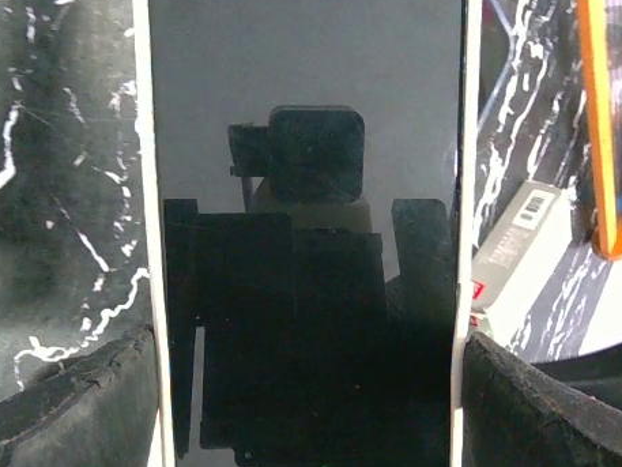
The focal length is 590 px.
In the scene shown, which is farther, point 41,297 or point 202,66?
point 41,297

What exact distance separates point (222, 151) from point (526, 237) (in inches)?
12.55

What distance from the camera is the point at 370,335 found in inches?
5.23

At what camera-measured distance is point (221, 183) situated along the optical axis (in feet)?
0.41

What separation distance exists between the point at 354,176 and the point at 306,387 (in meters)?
0.05

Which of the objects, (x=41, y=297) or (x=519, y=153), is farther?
(x=519, y=153)

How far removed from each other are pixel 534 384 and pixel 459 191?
46 millimetres

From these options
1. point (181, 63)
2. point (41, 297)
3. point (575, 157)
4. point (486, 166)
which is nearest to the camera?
point (181, 63)

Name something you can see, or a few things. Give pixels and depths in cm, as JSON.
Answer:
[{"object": "phone case", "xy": [147, 142], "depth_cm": 12.4}]

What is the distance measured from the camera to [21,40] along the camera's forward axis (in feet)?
0.52

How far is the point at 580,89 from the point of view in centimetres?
45.1

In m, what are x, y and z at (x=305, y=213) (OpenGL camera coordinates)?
(-0.001, 0.004, -0.128)

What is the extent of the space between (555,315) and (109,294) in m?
0.51

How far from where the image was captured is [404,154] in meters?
0.13

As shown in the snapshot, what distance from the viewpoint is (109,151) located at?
18.7cm

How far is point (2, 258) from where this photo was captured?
0.17 metres

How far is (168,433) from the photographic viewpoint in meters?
0.14

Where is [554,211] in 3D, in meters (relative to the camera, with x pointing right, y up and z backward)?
(0.169, 0.015, -0.405)
